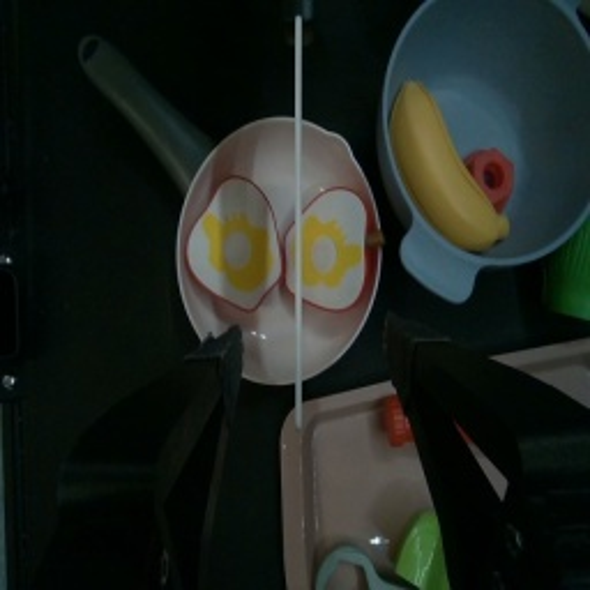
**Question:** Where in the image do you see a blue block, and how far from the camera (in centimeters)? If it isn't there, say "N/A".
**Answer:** N/A

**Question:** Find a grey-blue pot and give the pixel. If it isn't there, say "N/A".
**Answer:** (x=485, y=139)

